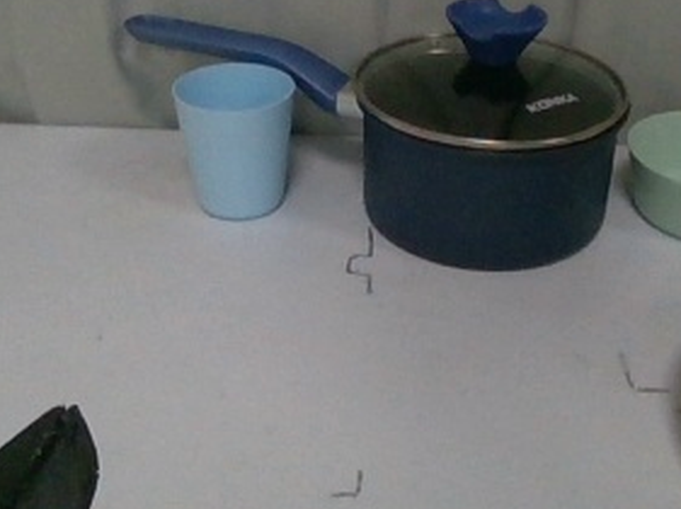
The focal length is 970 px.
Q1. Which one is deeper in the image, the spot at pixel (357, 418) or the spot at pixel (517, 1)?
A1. The spot at pixel (517, 1) is deeper.

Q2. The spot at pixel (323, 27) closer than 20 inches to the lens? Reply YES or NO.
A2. NO

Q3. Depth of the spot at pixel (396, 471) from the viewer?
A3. The depth is 17.4 inches.

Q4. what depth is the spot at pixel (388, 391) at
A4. 19.2 inches from the camera.

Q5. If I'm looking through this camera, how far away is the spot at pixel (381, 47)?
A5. The spot at pixel (381, 47) sits about 26.1 inches away.

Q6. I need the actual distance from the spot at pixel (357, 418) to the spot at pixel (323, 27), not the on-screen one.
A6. Roughly 11.8 inches.

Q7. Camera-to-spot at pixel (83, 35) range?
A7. 26.7 inches or so.

